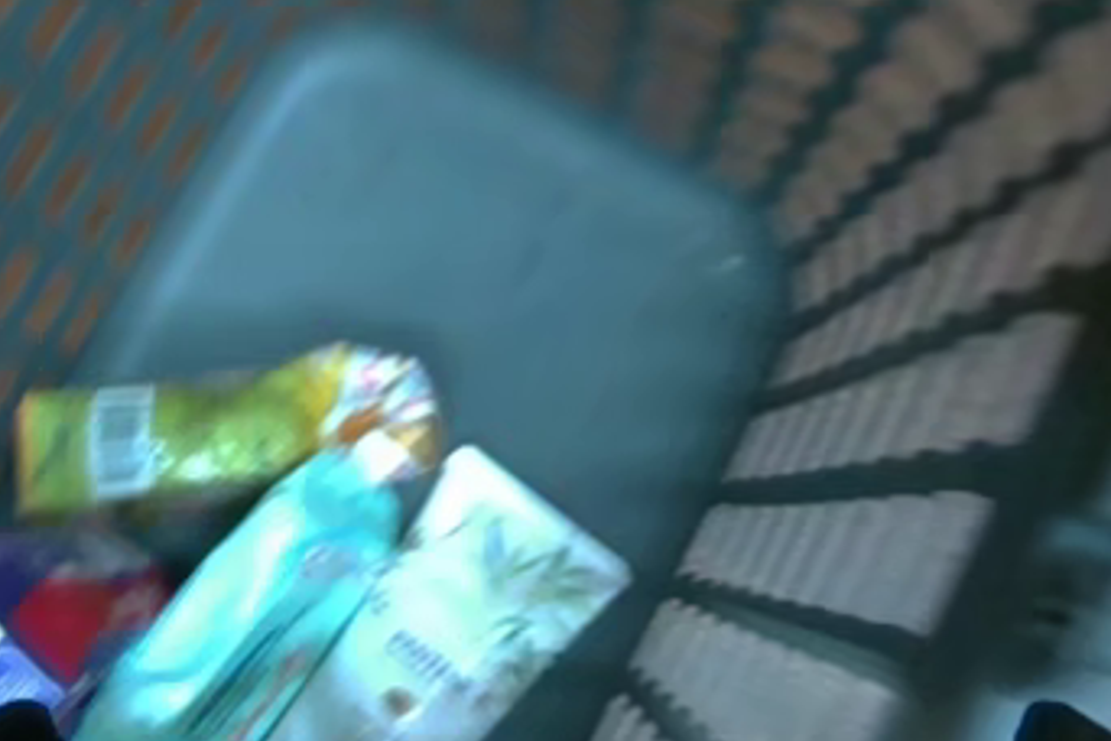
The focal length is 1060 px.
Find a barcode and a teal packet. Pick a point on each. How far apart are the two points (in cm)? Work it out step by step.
Barcode: pixel (118, 417), depth ≈ 34.8 cm
Teal packet: pixel (199, 690), depth ≈ 32.2 cm
Difference in the image plane ≈ 9.0 cm
Depth difference = 34.8 - 32.2 = 2.6 cm
Distance = sqrt(difference in the image plane^2 + depth difference^2) = sqrt(9.0^2 + 2.6^2) = 9.4 cm
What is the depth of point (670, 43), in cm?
33.8
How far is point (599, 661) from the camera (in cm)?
37.2
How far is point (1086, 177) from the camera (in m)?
0.194
